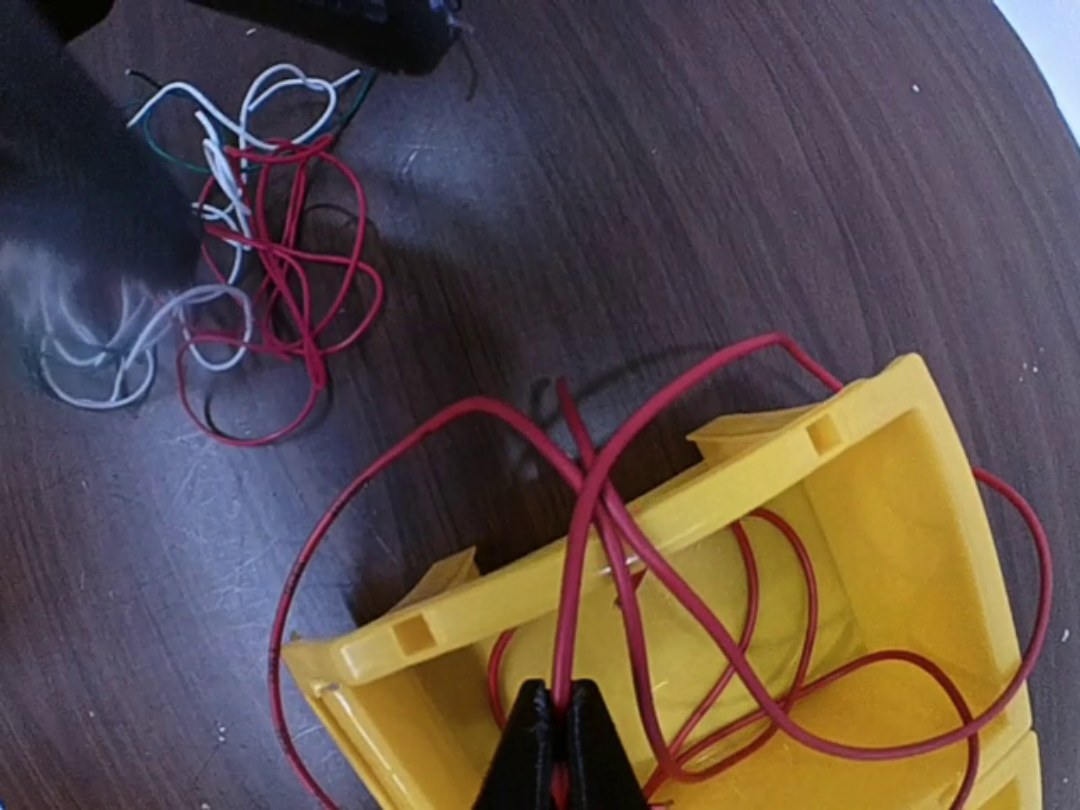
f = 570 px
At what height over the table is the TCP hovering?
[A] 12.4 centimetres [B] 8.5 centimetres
B
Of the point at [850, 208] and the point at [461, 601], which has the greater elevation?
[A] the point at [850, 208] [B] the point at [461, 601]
B
